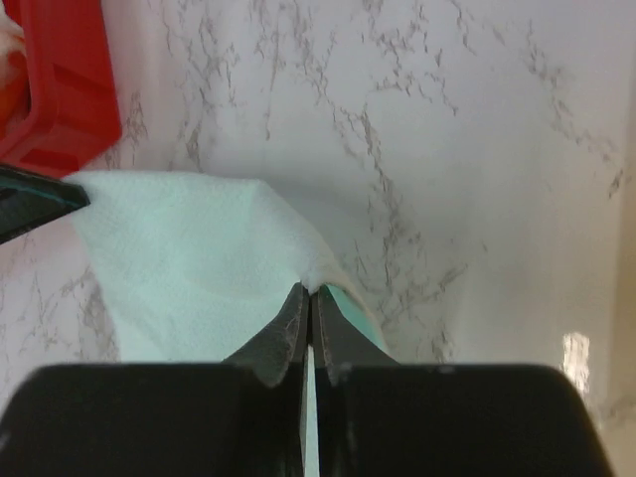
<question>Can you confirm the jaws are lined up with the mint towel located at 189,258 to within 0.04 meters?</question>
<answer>No</answer>
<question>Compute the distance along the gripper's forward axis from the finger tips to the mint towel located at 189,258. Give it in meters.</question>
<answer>Around 0.073 meters to go.</answer>
